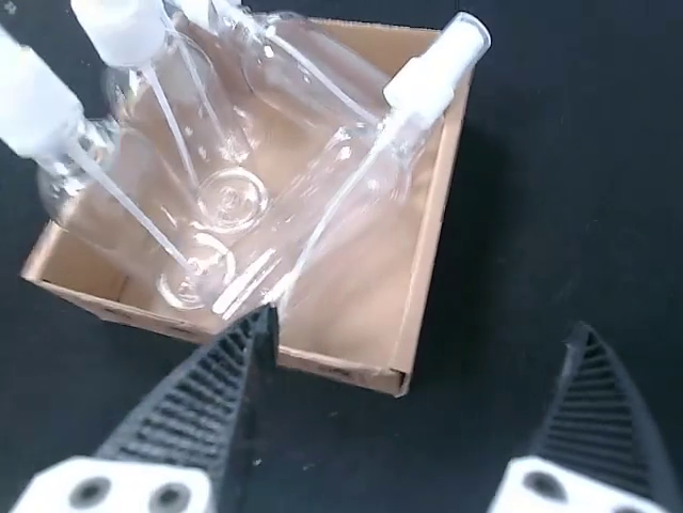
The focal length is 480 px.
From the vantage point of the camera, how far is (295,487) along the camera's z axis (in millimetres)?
195

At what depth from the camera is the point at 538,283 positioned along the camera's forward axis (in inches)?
8.26

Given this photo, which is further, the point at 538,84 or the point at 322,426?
the point at 538,84

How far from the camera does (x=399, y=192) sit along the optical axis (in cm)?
23.2

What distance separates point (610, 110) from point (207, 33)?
197 millimetres

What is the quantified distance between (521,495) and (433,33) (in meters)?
0.195

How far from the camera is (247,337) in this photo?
0.107 metres

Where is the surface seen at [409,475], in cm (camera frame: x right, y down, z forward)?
(2.9, 8.7, 18.9)

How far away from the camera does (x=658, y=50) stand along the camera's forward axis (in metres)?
0.246

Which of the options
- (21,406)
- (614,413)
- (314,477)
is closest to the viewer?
(614,413)

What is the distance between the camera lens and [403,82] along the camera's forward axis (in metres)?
0.186

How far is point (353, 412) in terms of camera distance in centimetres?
20.1

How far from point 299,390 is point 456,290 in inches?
3.21

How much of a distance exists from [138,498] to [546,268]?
18.8 centimetres

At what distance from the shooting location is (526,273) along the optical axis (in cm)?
21.2

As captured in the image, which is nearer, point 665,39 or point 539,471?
point 539,471

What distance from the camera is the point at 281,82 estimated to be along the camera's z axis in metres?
0.238

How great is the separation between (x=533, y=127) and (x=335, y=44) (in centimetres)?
10.5

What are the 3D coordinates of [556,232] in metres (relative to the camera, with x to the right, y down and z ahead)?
(0.099, -0.009, 0.217)

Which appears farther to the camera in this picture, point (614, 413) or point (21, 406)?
point (21, 406)

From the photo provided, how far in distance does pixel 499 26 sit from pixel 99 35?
8.34 inches

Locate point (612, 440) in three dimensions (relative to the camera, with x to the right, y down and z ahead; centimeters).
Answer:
(4.9, 3.3, 8.6)

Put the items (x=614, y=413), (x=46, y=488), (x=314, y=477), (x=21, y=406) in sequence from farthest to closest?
(x=21, y=406) > (x=314, y=477) > (x=614, y=413) > (x=46, y=488)
